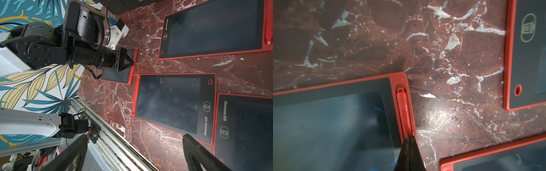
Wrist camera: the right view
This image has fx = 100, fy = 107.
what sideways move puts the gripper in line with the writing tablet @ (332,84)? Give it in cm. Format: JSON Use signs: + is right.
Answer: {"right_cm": -6.6}
